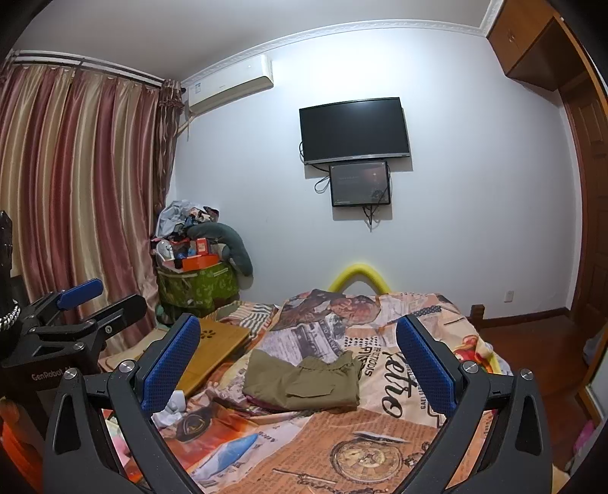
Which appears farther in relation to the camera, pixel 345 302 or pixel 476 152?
pixel 476 152

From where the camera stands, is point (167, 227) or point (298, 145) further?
point (167, 227)

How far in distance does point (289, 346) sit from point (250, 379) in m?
0.221

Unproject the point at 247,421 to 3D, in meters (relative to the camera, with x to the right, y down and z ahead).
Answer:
(-0.117, 0.399, 0.439)

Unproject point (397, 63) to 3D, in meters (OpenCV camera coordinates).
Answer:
(0.756, -1.424, 1.213)

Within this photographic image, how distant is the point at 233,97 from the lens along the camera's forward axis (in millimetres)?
1704

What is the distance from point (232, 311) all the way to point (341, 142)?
1264 millimetres

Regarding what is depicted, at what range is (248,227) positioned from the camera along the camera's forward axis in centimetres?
188.3

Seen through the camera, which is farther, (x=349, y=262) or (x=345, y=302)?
(x=349, y=262)

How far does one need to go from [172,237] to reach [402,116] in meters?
2.049

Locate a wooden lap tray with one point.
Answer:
(213, 350)

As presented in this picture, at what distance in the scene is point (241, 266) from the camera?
6.097 ft

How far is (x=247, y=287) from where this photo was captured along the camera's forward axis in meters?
1.996

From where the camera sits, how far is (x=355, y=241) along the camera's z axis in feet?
5.315

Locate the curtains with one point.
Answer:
(76,198)

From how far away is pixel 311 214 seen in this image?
5.550 feet

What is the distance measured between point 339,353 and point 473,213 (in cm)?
137.4

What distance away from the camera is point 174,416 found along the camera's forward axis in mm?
468

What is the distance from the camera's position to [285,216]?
5.784ft
